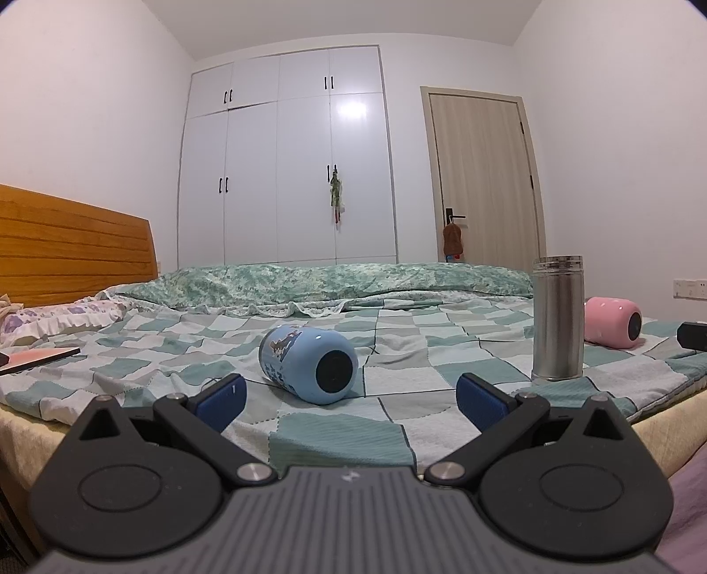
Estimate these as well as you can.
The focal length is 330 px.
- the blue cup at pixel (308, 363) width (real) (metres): 0.08
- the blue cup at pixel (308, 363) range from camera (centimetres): 32
